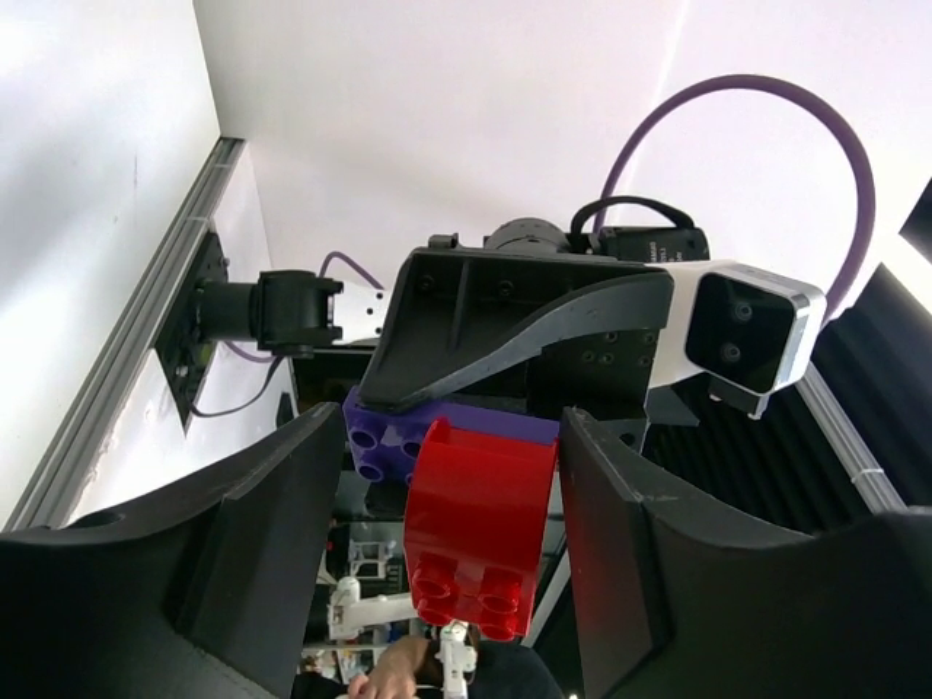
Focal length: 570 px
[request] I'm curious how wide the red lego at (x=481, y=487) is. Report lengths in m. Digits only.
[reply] 0.032
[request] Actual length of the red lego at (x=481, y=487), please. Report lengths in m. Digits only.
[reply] 0.047
